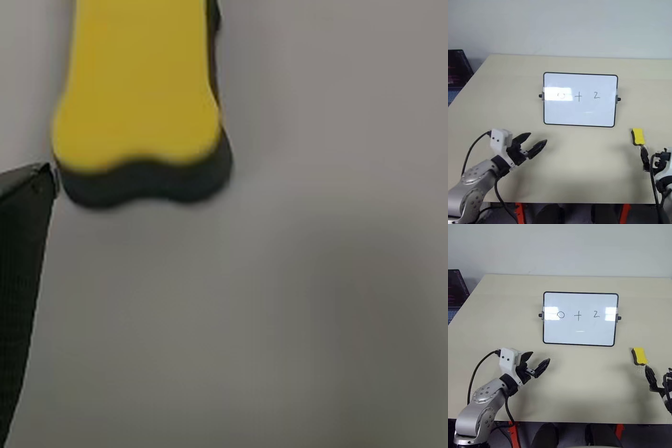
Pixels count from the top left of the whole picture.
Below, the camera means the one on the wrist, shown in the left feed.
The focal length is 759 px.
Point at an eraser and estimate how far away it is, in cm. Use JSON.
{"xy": [138, 75], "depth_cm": 17.1}
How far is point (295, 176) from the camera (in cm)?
17.6
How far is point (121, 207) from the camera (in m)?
0.173
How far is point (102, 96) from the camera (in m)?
0.168
